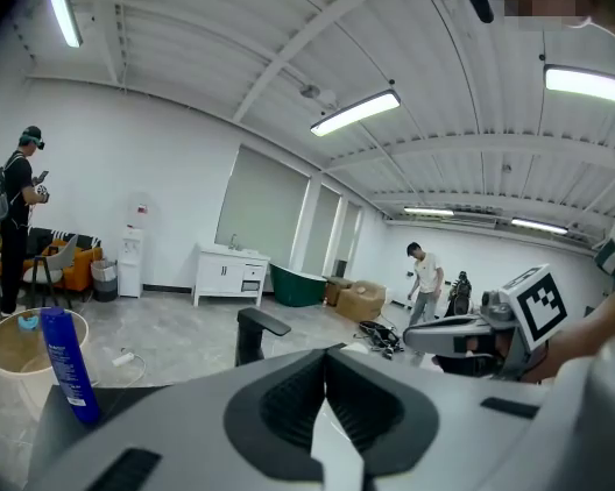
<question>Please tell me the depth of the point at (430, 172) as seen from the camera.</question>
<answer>Approx. 2.52 m</answer>
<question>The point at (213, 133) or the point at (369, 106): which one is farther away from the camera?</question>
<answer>The point at (213, 133)</answer>
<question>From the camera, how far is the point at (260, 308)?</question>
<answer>Approx. 2.46 m</answer>
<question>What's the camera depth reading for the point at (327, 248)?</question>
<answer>Approx. 3.97 m</answer>
